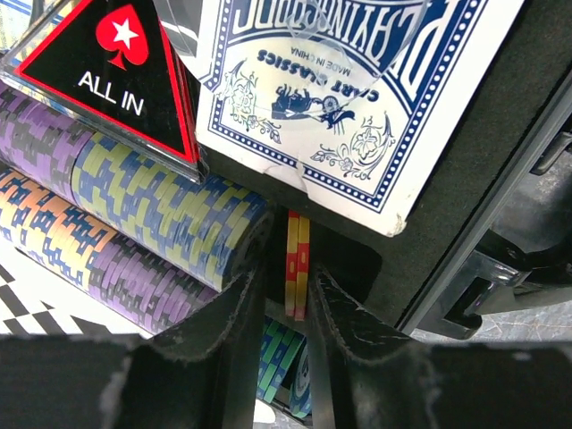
My fingers vs the blue-backed card deck at pixel (356, 154): how far apart, left to right, in centimetres? Use a full sentence.

To line the gripper up with the blue-backed card deck at pixel (356, 154), it needs to move 1.9cm to the right.

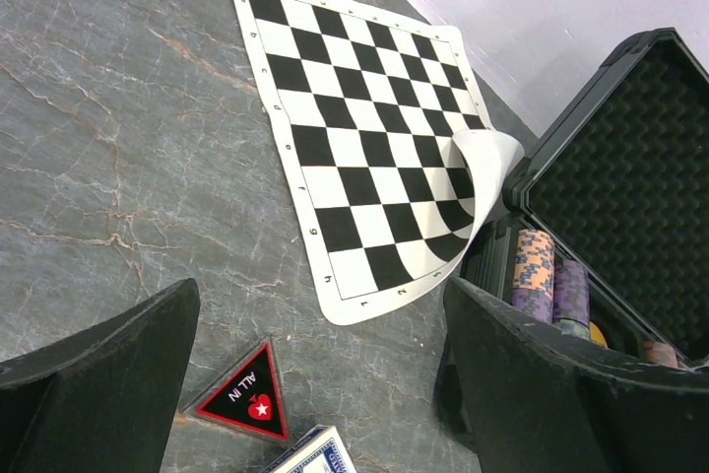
My fingers vs the black case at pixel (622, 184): how far apart, left to right, in centimetres? Use a full sentence.

To line the gripper up with the black case, it needs to move 30.5cm to the right.

